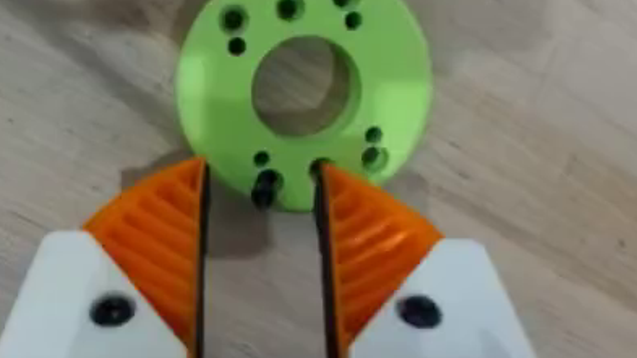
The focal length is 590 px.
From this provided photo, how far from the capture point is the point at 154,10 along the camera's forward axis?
0.209 m

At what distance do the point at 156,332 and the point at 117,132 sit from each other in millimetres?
110

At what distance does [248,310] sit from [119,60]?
0.111 meters

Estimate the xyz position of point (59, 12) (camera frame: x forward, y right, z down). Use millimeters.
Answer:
(203, -93, -60)

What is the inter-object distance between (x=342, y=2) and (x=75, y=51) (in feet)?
0.322

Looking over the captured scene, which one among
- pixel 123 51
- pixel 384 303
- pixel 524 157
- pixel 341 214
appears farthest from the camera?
pixel 524 157

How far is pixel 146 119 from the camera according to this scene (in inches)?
8.55

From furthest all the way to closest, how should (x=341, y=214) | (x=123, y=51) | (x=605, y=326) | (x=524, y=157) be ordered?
(x=605, y=326)
(x=524, y=157)
(x=123, y=51)
(x=341, y=214)

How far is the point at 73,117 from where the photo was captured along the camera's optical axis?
0.213 meters

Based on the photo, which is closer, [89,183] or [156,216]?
[156,216]

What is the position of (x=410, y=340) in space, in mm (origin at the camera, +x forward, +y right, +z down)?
(131, 19, 35)

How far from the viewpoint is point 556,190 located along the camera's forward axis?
25.2 centimetres

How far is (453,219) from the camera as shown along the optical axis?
0.248 meters

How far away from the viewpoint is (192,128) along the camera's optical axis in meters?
0.203

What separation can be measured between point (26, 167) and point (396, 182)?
0.143m

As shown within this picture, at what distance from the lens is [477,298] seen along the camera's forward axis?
5.84 inches

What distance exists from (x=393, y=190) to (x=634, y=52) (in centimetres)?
10.8

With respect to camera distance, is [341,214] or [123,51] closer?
[341,214]

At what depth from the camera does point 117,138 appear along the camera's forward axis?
0.217 m

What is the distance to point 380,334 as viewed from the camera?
13.3 centimetres

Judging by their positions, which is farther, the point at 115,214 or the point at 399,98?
the point at 399,98

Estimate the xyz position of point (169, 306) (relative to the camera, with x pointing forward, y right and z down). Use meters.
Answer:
(0.143, -0.036, 0.031)

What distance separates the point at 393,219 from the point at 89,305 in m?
0.087
